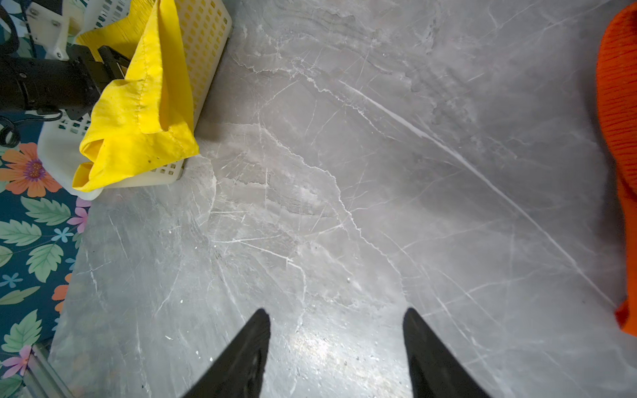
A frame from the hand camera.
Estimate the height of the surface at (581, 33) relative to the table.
Approximately 0.0 cm.
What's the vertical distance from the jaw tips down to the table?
Approximately 13.2 cm.
